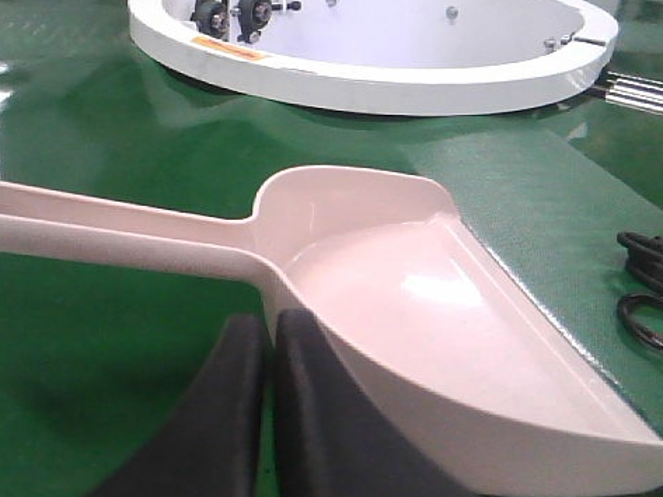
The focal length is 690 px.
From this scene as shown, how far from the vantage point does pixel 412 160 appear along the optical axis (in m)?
0.560

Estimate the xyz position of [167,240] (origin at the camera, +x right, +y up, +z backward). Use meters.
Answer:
(-0.068, 0.003, -0.285)

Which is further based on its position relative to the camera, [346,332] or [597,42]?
[597,42]

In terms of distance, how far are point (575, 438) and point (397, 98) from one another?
0.405 metres

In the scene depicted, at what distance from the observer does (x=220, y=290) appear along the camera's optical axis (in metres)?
0.379

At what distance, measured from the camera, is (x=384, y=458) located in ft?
0.275

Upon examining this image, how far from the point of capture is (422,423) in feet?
0.882

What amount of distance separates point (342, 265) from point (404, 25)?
85.6 cm

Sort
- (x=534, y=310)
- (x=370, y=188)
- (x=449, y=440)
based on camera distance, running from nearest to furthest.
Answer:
(x=449, y=440) → (x=534, y=310) → (x=370, y=188)

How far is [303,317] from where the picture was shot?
0.127 meters

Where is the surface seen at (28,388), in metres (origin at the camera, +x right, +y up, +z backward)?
(-0.134, -0.062, -0.305)

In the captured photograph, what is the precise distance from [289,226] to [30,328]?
14.6 centimetres

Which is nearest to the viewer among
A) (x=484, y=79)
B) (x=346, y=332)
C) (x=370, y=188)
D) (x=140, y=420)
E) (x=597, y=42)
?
(x=140, y=420)

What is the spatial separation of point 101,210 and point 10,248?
42 mm

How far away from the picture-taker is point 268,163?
530mm

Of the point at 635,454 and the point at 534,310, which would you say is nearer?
the point at 635,454

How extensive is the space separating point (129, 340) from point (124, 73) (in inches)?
16.35

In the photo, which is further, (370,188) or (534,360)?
(370,188)

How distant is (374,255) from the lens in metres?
0.426

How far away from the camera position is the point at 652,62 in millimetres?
881

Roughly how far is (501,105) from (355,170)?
0.893 feet

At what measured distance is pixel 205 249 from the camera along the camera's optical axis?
11.37 inches

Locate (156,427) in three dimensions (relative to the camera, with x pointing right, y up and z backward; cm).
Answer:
(-7.4, -7.5, -29.5)
